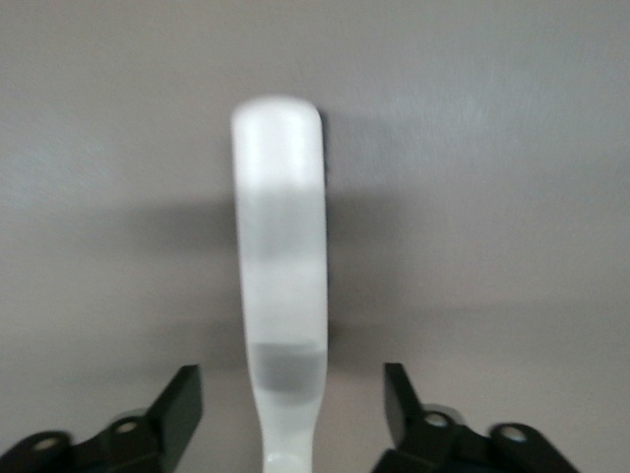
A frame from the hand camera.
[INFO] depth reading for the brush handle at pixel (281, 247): 16.7 centimetres.
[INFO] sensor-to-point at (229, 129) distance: 20.7 centimetres.
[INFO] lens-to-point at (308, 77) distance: 19.8 centimetres.
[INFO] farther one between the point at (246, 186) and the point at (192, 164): The point at (192, 164).
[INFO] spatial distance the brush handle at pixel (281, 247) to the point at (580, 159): 15.9 centimetres.
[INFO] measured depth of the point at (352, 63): 19.5 centimetres.
